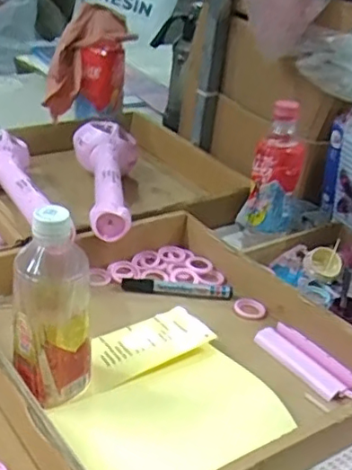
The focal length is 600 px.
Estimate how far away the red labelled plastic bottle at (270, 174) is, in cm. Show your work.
Endpoints: (296, 102), (260, 232)
Physical size ≈ 17.5 cm
Size in pixels = √((296 − 260)² + (232 − 102)²) = 135 px
Depth = focal length × physical size / size in pixels = 600 × 17.5 / 135 = 77.8 cm
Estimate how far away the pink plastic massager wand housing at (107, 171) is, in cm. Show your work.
Endpoints: (92, 120), (118, 239)
Physical size ≈ 17.5 cm
Size in pixels = √((118 − 92)² + (239 − 120)²) = 122 px
Depth = focal length × physical size / size in pixels = 600 × 17.5 / 122 = 86.1 cm
